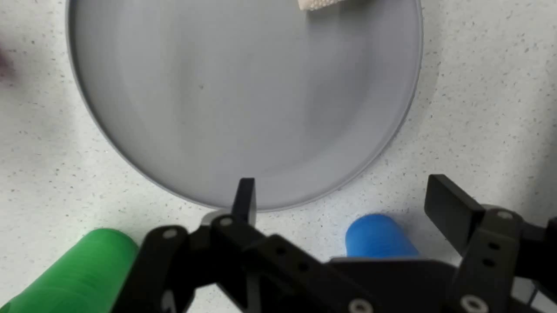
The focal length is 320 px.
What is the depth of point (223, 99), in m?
0.266
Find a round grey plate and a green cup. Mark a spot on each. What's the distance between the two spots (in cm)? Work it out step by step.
Round grey plate: pixel (240, 88), depth: about 26.2 cm
Green cup: pixel (78, 286), depth: about 24.7 cm
Difference in the image plane: about 20.0 cm
Depth difference = 26.2 - 24.7 = 1.5 cm
Total distance = sqrt(difference in the image plane^2 + depth difference^2) = sqrt(20.0^2 + 1.5^2) = 20.1 cm
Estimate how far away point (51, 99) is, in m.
0.266
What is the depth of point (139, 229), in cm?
32.2
